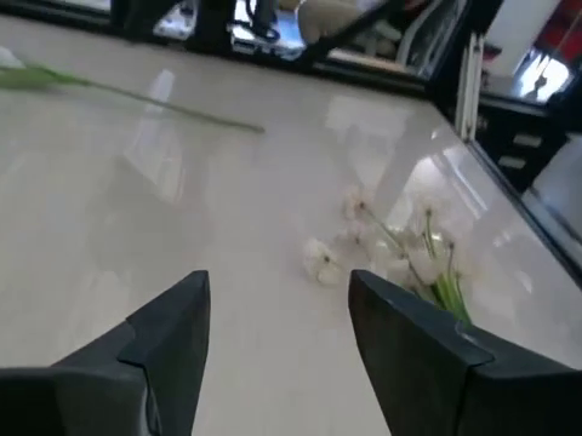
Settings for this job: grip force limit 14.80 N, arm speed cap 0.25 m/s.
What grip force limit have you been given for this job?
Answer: 14.80 N
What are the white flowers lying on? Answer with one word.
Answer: Table
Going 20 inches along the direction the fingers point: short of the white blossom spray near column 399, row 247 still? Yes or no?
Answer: no
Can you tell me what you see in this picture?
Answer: My two dark gripper fingers are over a shiny pale table with white flowers on green stems lying on it, and there is blurry equipment in the background.
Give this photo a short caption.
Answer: Gripper above white flowers on a table
